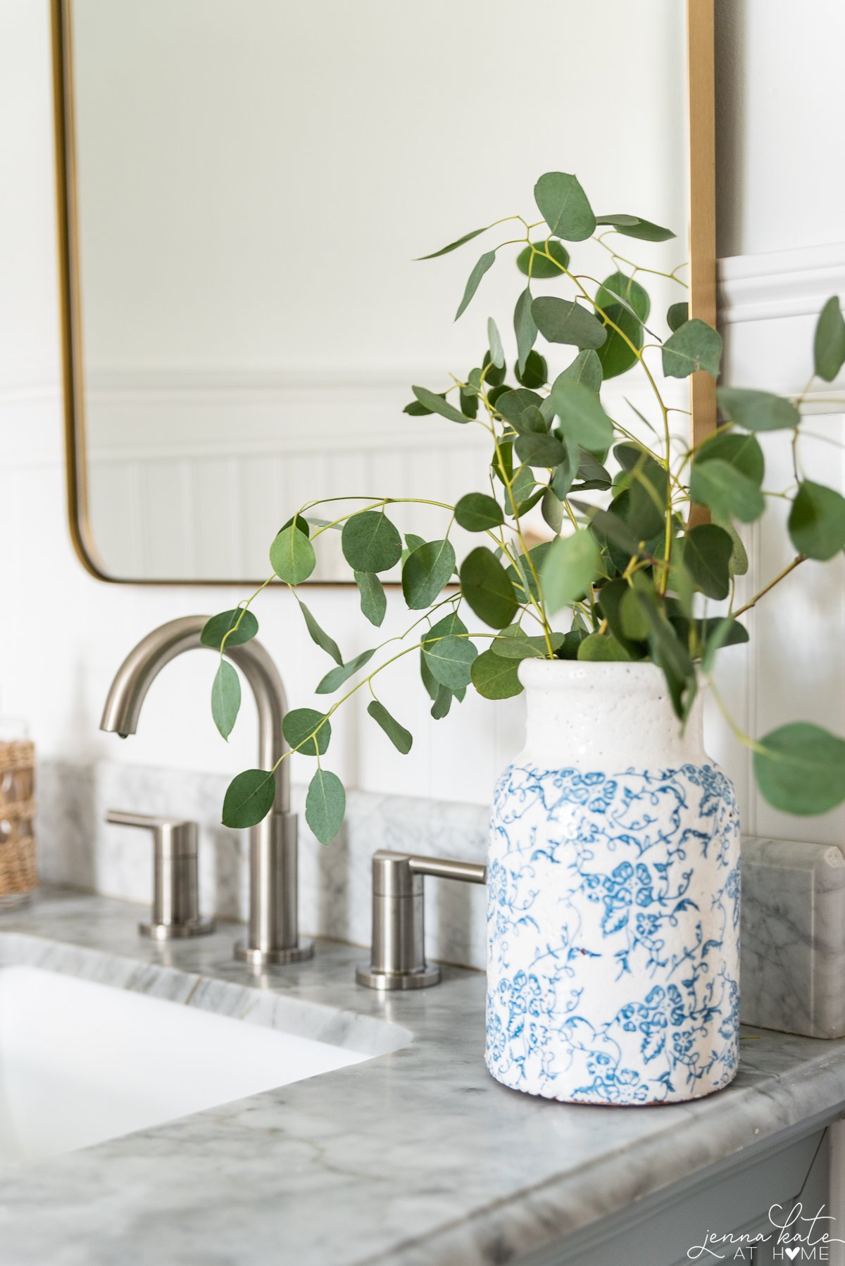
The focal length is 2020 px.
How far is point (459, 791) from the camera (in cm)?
132.2
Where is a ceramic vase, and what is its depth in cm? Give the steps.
Pixel: (611, 895)
Edge pixels: (603, 664), (622, 1104)
Span in pixels = sqrt((622 - 603)^2 + (1104 - 664)^2) = 440 px
Actual span ≈ 22.3 cm
Distance from the camera = focal length * actual span / span in pixels = 2020 * 22.3 / 440 = 102.4 cm
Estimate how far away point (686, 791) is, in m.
1.016
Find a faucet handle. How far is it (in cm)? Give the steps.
Pixel: (405, 918)
Edge pixels: (383, 989), (423, 857)
Span in pixels = sqrt((423 - 383)^2 + (989 - 857)^2) = 138 px
Actual span ≈ 8.6 cm
Distance from the camera = focal length * actual span / span in pixels = 2020 * 8.6 / 138 = 125.9 cm
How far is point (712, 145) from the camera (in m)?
1.158
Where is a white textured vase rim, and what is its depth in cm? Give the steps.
Pixel: (593, 675)
Edge pixels: (520, 671), (665, 680)
Span in pixels = sqrt((665 - 520)^2 + (680 - 671)^2) = 145 px
Actual span ≈ 7.4 cm
Distance from the camera = focal length * actual span / span in pixels = 2020 * 7.4 / 145 = 103.1 cm
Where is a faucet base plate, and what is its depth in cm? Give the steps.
Pixel: (397, 977)
Edge pixels: (355, 977), (439, 977)
Span in pixels = 439 - 355 = 84 px
Actual span ≈ 5.2 cm
Distance from the camera = focal length * actual span / span in pixels = 2020 * 5.2 / 84 = 125.0 cm
